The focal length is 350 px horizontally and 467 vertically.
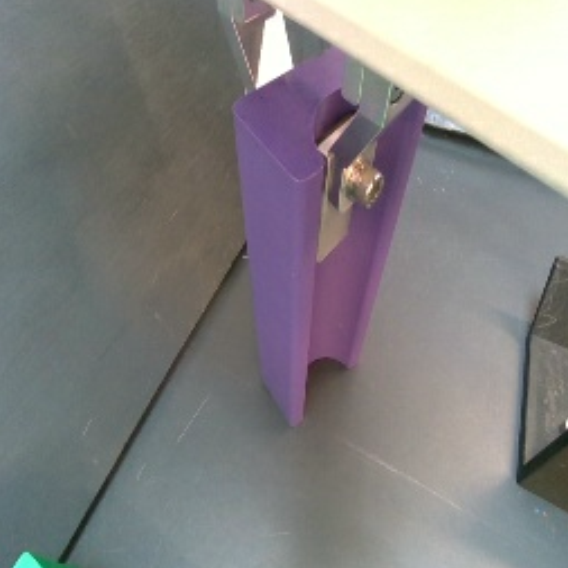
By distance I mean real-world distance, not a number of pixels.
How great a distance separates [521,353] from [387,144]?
168mm

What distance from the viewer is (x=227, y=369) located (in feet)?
0.780

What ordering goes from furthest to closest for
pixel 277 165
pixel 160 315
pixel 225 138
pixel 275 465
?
pixel 225 138
pixel 160 315
pixel 275 465
pixel 277 165

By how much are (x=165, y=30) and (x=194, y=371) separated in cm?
18.6

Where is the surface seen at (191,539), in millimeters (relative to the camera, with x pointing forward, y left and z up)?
(190, 50, -105)

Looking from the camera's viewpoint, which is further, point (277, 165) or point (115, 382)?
point (115, 382)

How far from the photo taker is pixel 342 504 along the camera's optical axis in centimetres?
19.5

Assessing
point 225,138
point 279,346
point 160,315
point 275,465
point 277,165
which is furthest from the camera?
point 225,138

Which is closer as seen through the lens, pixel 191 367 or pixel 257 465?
pixel 257 465

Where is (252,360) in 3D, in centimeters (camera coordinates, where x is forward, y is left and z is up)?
(24.0, 2.1, -3.9)

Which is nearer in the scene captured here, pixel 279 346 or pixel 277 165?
pixel 277 165

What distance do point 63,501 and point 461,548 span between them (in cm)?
21.1

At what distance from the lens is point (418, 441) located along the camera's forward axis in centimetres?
20.9

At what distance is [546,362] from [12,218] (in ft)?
1.046

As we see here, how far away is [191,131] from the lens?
10.21 inches

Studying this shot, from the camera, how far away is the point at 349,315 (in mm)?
214

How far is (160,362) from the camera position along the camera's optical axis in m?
0.226

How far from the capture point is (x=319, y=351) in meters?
0.224

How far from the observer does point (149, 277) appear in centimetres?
22.8

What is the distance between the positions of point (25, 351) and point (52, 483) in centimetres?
5.5

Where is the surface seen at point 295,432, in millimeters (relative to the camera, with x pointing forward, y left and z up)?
(215, -7, -68)

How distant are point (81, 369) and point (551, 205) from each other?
0.362 metres

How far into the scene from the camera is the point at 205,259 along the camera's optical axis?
25.6cm
